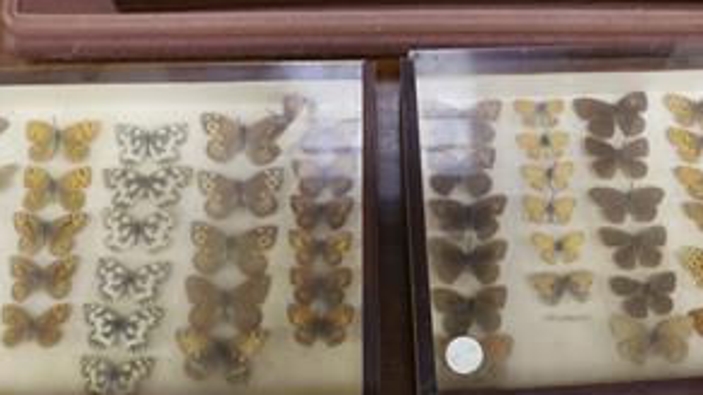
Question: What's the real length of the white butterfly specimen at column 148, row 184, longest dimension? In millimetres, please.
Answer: 51 mm

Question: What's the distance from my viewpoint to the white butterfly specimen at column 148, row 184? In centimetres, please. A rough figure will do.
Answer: 78 cm

